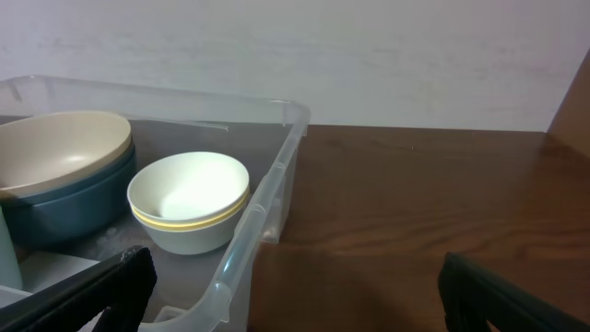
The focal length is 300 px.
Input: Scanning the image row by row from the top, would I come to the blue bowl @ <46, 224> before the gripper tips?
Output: yep
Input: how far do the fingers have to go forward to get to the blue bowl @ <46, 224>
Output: 15.4 cm
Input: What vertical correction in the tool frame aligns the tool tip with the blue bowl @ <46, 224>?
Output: 9.4 cm down
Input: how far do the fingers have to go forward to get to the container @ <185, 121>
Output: 28.7 cm
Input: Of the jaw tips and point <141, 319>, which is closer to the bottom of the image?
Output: point <141, 319>
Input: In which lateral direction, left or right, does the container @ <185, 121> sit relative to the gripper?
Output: left
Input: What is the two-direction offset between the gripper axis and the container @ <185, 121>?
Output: 13.4 cm left, then 3.4 cm down
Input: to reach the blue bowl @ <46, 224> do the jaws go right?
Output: nope
